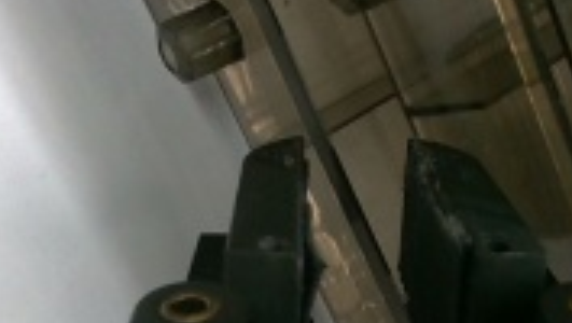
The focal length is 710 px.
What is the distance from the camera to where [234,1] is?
98 mm

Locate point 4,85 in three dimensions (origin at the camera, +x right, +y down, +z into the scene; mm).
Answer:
(-47, -13, 119)

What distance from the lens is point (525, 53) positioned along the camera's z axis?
0.271 ft

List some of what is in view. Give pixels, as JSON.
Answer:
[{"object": "thin clear panel", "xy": [373, 305]}]

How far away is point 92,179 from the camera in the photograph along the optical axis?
4.94 inches

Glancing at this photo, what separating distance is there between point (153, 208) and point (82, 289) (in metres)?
0.019

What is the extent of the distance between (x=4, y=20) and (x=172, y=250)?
5.0 cm

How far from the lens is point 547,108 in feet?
0.276

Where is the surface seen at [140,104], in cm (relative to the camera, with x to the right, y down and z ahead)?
(-2.7, -1.0, 12.9)

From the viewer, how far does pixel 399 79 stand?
90mm

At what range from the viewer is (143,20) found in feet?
0.422

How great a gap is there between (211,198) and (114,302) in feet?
0.085

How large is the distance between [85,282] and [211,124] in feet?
0.121

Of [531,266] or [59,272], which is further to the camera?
[59,272]

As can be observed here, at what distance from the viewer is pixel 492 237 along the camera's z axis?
0.073m

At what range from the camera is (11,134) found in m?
0.119
